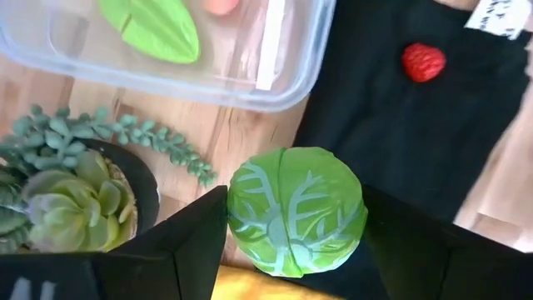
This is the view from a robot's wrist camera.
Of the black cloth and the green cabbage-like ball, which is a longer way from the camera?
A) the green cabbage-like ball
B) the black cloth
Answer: B)
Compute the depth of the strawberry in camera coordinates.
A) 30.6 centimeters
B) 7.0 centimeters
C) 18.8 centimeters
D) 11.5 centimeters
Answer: C)
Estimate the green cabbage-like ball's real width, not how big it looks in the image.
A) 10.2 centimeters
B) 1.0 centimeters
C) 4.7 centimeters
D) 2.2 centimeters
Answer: C)
